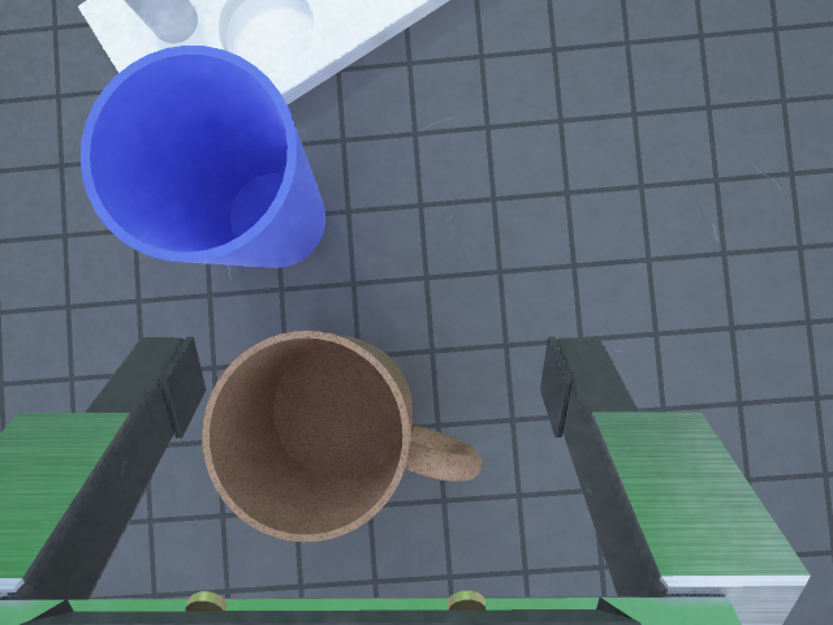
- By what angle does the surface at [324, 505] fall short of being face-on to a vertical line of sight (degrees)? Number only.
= 88
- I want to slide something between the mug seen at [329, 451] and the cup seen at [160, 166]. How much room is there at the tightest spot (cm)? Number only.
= 2.9
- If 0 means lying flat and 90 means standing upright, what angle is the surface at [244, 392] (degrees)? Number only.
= 89
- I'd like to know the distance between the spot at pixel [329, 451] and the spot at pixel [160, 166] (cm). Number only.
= 14.2
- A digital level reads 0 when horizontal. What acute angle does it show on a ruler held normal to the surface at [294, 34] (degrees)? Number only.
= 90
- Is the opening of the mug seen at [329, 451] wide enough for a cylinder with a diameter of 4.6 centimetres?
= Yes
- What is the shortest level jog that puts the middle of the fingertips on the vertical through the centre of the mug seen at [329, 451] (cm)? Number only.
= 4.0
